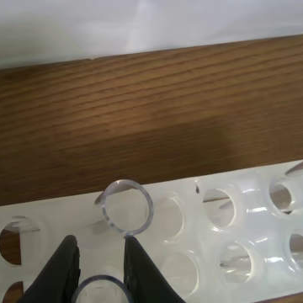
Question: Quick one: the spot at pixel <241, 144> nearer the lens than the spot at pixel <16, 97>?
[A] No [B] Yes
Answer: A

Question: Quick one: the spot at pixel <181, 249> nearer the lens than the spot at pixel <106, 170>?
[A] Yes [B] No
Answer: A

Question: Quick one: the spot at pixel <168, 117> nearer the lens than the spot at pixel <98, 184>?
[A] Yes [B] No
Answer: B

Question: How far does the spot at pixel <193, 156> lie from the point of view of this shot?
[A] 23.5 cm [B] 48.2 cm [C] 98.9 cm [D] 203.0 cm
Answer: A

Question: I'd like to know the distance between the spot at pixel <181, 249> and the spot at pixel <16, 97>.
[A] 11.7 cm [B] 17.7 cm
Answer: B

